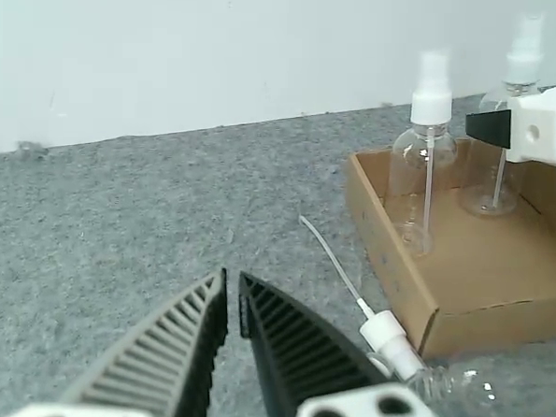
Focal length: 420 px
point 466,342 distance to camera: 28 cm.
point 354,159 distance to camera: 40 cm.
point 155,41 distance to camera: 56 cm.
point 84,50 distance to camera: 56 cm.
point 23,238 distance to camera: 44 cm.
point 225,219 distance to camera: 45 cm.
